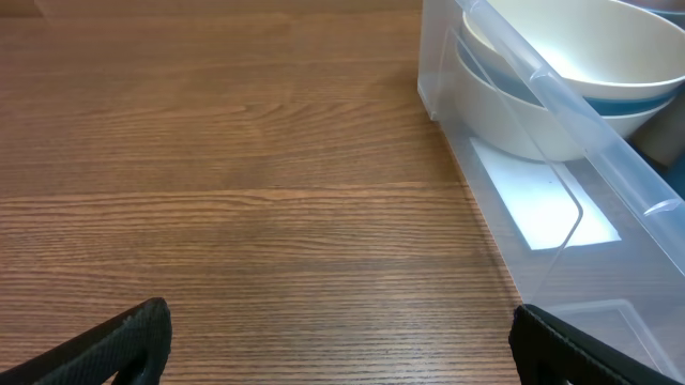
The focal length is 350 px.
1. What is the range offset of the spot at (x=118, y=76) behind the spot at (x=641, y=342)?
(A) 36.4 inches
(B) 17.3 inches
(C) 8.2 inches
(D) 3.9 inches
C
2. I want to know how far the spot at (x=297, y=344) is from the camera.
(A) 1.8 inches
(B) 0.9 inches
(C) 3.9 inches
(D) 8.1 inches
D
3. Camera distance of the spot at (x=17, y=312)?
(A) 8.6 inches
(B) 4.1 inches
A
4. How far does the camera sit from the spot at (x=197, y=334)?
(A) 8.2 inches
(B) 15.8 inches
A
